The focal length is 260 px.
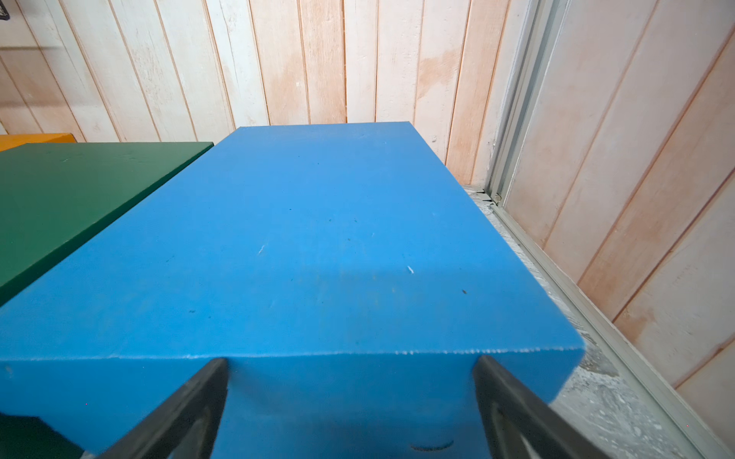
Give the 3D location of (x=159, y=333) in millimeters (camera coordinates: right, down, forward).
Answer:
(-75, 39, 100)

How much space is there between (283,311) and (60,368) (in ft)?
0.271

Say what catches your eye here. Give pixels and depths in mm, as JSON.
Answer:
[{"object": "blue box", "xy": [298, 246], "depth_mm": 142}]

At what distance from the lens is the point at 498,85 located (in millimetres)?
428

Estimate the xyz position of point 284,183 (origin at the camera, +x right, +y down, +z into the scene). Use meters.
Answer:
(-0.057, -0.033, 0.211)

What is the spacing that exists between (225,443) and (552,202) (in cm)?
45.9

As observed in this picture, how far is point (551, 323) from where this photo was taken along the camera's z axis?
0.330ft

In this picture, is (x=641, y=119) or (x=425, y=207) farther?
(x=641, y=119)

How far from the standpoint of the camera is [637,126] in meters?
0.268

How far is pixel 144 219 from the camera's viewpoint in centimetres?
16.9

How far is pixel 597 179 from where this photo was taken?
31.2 cm

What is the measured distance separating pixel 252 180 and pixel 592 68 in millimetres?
417

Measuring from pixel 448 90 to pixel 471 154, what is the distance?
117 millimetres

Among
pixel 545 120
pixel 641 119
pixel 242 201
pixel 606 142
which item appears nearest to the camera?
pixel 242 201

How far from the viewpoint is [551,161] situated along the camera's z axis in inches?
15.00

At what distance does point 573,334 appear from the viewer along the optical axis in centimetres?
9.6

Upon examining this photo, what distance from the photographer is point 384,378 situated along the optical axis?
0.098 metres

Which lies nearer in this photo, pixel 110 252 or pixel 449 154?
pixel 110 252
